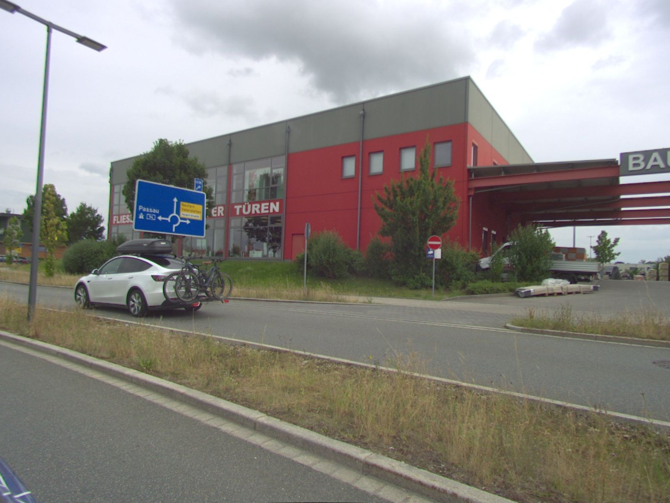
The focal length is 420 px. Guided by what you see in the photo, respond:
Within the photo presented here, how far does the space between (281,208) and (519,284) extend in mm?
18682

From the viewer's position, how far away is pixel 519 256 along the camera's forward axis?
2092 centimetres

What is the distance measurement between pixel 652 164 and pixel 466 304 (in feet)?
39.3

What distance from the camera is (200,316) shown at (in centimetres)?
1115

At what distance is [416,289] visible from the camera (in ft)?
64.9

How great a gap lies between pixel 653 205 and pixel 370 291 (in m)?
20.8

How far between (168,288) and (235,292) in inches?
62.2

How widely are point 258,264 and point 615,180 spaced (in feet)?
76.9

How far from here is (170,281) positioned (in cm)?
993

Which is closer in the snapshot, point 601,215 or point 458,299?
point 458,299

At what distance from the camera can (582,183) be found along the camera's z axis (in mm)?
26097

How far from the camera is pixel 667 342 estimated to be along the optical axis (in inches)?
293

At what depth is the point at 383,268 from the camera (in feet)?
73.2

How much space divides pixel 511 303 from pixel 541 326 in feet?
26.2

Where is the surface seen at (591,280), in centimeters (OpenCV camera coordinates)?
(1288, 143, 2157)

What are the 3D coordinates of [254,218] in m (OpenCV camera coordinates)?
(-6.62, -2.62, 33.90)

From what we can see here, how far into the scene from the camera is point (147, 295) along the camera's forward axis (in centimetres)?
1037

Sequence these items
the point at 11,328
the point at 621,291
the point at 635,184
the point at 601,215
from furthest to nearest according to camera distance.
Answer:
the point at 601,215 > the point at 635,184 > the point at 621,291 > the point at 11,328

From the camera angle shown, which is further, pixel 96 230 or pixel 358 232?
pixel 96 230

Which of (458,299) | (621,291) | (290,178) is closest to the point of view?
(458,299)

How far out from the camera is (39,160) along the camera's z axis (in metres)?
9.36

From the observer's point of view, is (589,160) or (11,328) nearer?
(11,328)

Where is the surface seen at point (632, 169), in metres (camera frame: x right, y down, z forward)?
(13.92, -3.71, 20.15)
